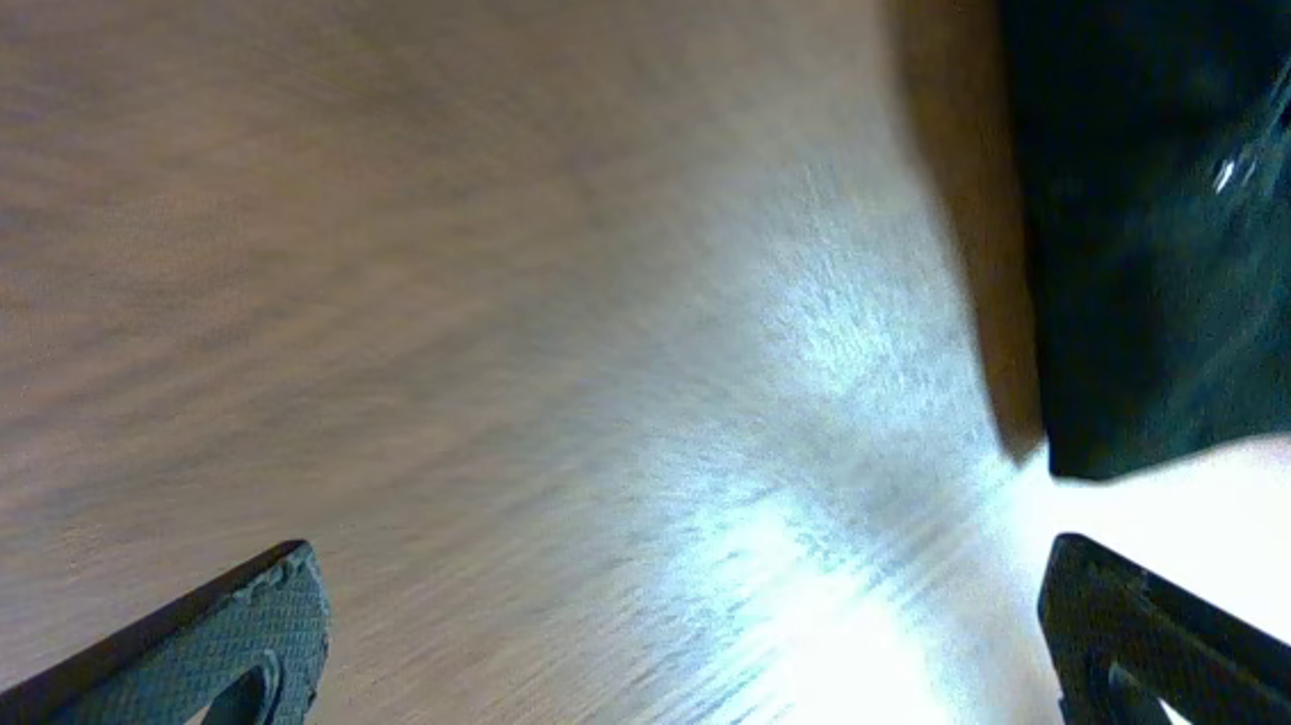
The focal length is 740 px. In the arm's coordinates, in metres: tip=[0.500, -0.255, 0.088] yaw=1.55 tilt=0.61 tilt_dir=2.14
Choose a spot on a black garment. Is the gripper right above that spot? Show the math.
Black garment: at (1212, 19)
Spot straight below the gripper: (485, 414)
Offset right in the image: about 0.201 m
Offset up in the image: about 0.107 m
Image right, in the arm's axes = (cos(yaw), sin(yaw)) = (cos(1.55), sin(1.55)) = (0.021, 1.000)
Image up, in the arm's axes = (-sin(yaw), cos(yaw)) = (-1.000, 0.021)
Move = offset right * image right + offset up * image up = 0.201 * (0.021, 1.000) + 0.107 * (-1.000, 0.021) = (-0.103, 0.203) m
New position = tip + move = (0.500, -0.255) + (-0.103, 0.203) = (0.397, -0.052) m
Distance to move = sqrt((-0.103)^2 + 0.203^2) = 0.228 m
Lined up (within 0.02 m)? 0.228 >= 0.02, so no
